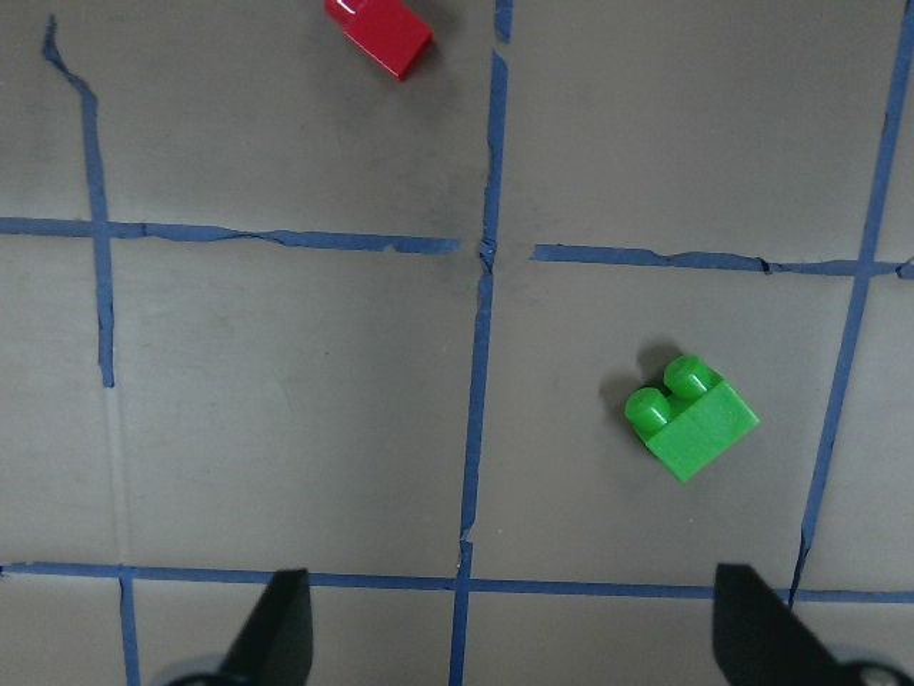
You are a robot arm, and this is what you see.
the red block alignment move from the tool axis	0.05 metres to the left; 0.20 metres up.
gap fingertips the green brick	0.28 metres.
fingers to the red block forward along the approach axis	0.21 metres.
